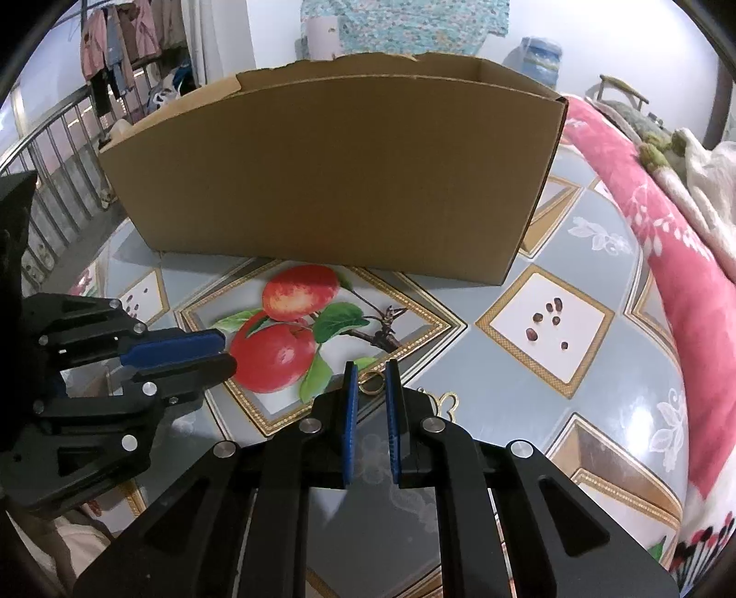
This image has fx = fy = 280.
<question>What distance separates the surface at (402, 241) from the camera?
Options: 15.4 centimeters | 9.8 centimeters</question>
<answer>15.4 centimeters</answer>
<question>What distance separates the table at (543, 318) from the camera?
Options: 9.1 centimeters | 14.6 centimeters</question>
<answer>14.6 centimeters</answer>
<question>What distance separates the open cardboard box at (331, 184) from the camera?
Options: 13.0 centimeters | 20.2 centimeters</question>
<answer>13.0 centimeters</answer>
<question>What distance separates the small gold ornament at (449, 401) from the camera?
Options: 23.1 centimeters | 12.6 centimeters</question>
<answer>12.6 centimeters</answer>
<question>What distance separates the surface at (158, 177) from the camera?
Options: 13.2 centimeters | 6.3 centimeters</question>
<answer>13.2 centimeters</answer>
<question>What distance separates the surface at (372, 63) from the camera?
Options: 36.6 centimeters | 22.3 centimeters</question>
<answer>22.3 centimeters</answer>
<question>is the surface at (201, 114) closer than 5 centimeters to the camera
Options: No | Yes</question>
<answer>No</answer>
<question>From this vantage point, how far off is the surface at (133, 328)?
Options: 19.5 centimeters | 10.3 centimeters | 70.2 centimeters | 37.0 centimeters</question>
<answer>10.3 centimeters</answer>
